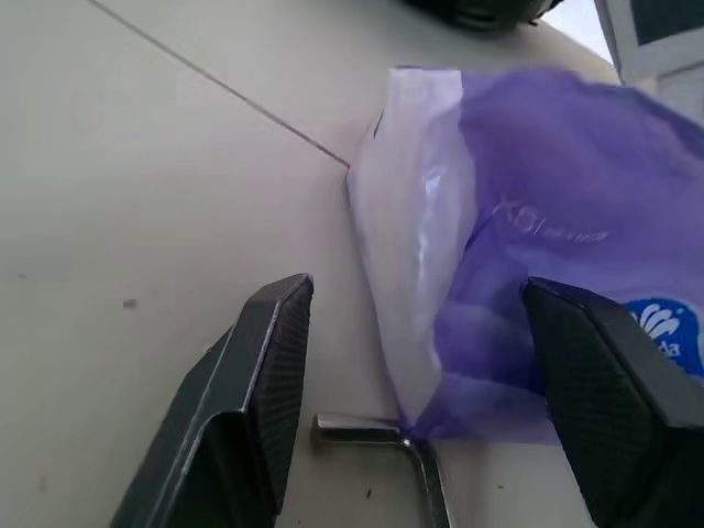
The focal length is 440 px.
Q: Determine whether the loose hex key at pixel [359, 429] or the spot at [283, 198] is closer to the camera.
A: The loose hex key at pixel [359, 429] sits closer.
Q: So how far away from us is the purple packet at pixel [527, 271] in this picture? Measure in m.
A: Estimated at 0.105 m.
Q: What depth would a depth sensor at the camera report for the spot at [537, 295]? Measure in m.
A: The depth is 0.095 m.
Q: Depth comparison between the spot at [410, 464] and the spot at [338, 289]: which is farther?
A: The spot at [338, 289] is further away.
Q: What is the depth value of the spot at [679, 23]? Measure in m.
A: It's 0.230 m away.
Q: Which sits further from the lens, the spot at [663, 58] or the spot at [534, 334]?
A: My answer is the spot at [663, 58].
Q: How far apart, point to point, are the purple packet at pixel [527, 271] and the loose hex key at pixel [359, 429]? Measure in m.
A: 0.055 m or so.
